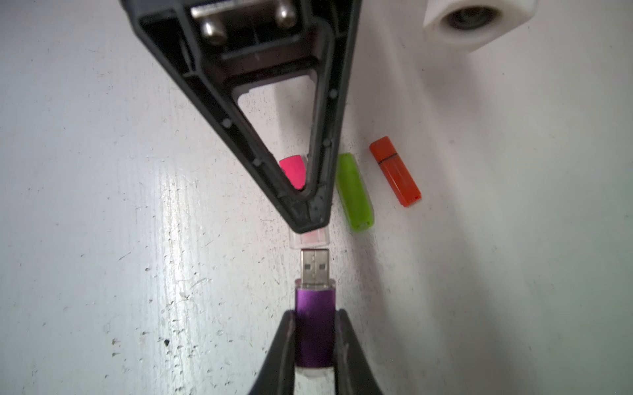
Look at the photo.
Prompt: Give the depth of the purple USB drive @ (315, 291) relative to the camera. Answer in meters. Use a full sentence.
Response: The distance between the lens and the purple USB drive @ (315, 291) is 0.090 m.

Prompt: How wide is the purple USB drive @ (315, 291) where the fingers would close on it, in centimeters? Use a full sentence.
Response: Edge to edge, the purple USB drive @ (315, 291) spans 1.6 cm.

